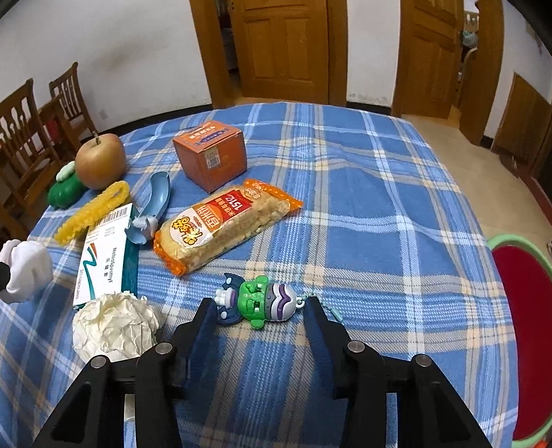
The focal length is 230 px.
how far is the paper ball near (114, 330) from the toy near (260, 301) in real life
In cm, please.
Answer:
7.4 centimeters
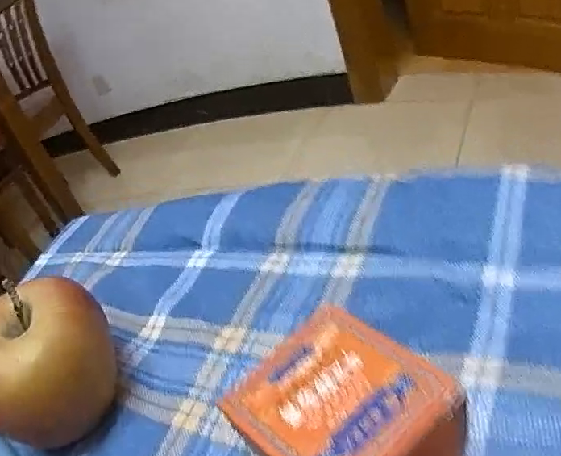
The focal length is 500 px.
how far is point (494, 189) from the apple near (43, 364) in real life
In cm, please.
Answer:
20.1 centimeters
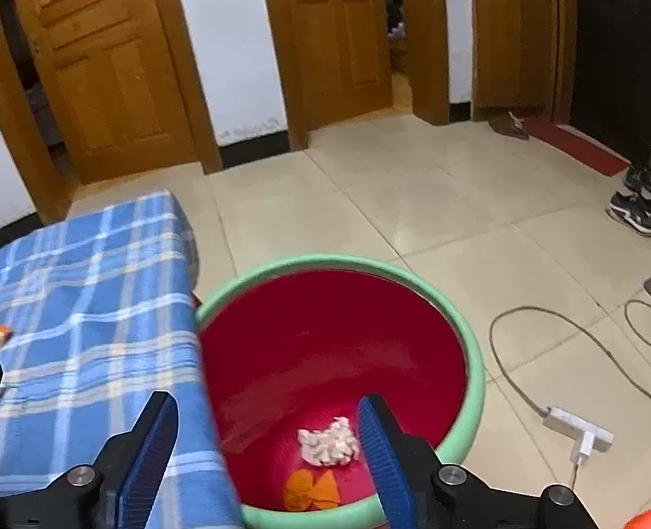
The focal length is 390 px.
how far is point (585, 211) from the crumpled white tissue near (330, 445) in real life
In cm, please.
Answer:
153.1 centimeters
